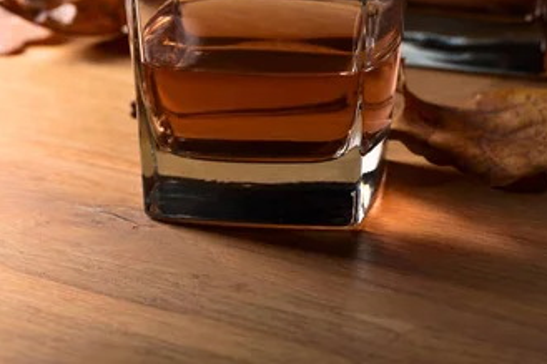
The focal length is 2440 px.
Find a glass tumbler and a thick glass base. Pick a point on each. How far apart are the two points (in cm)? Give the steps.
Glass tumbler: pixel (263, 24), depth ≈ 63.9 cm
Thick glass base: pixel (261, 190), depth ≈ 65.1 cm
Difference across the image ≈ 4.4 cm
Depth difference = 65.1 − 63.9 = 1.2 cm
Straight-line distance = √(difference across the image² + depth difference²) = √(4.4² + 1.2²) = 4.6 cm
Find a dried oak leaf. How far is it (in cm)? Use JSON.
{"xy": [509, 135], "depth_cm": 70.1}
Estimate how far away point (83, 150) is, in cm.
70.1
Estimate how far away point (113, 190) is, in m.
0.676
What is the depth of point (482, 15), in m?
0.770
